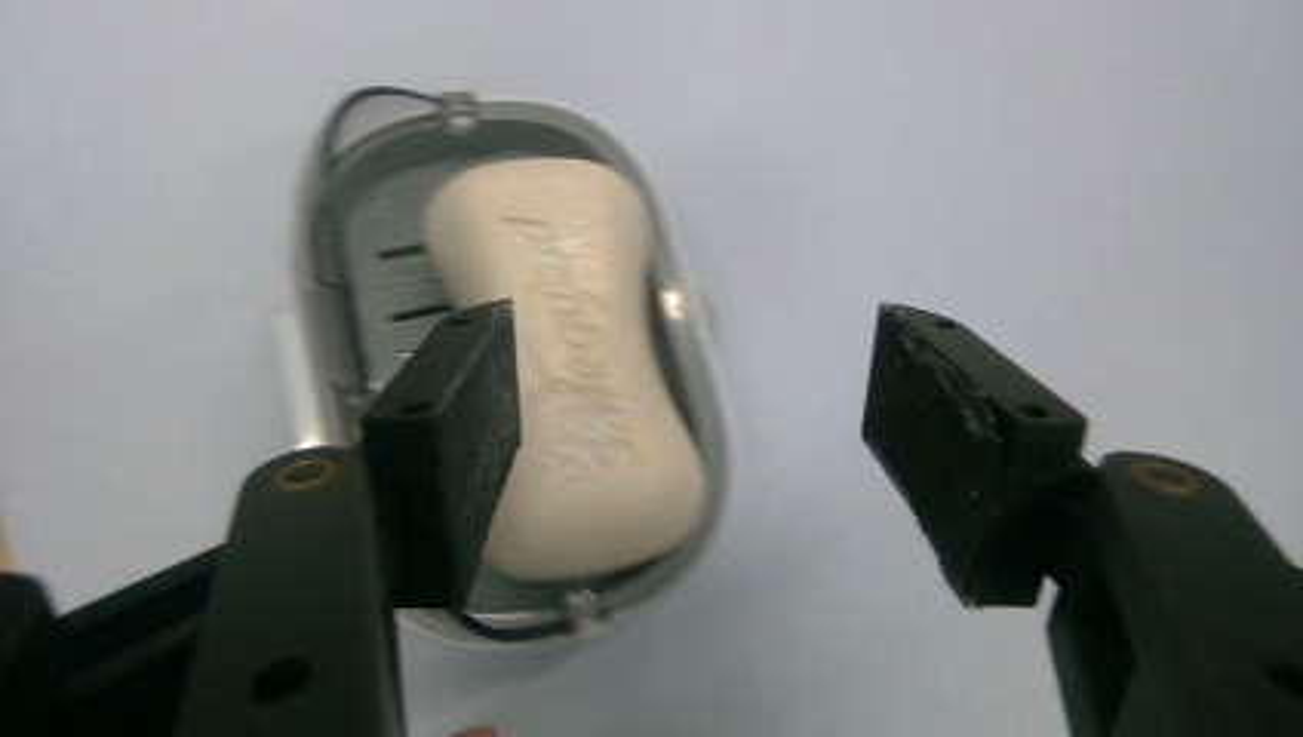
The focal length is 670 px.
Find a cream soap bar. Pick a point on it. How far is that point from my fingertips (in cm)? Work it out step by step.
Where the fingertips would meet: pixel (681, 340), depth ~ 10.8 cm
Cream soap bar: pixel (576, 382), depth ~ 13.9 cm
Ahead = object depth - fingertip depth = 13.9 - 10.8 = 3.1 cm
Right of the fingertips ~ -2.0 cm
Down from the fingertips ~ 0.7 cm
Total distance = sqrt(ahead**2 + right**2 + down**2) = sqrt(3.1**2 + (-2.0)**2 + 0.7**2) = 3.8 cm
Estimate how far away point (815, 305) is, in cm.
20.8
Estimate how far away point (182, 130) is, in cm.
19.5
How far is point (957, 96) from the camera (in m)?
0.231
